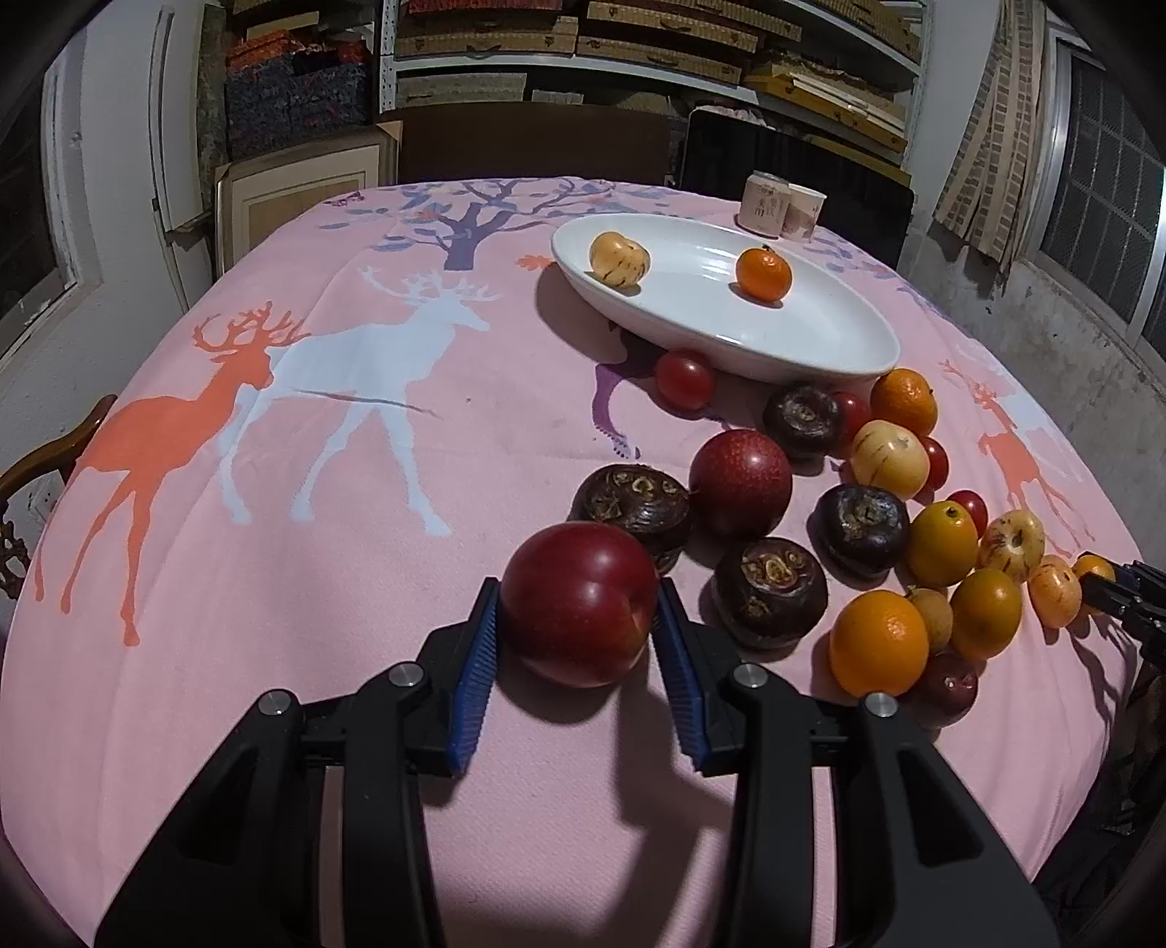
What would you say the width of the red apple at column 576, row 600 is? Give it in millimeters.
Somewhere near 37 millimeters.
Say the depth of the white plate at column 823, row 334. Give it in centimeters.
Around 28.8 centimeters.
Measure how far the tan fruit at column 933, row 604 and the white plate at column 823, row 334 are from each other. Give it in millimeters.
Best guess: 237 millimeters.
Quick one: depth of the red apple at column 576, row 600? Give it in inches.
3.7 inches or so.
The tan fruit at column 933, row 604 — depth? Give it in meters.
I'd say 0.119 meters.
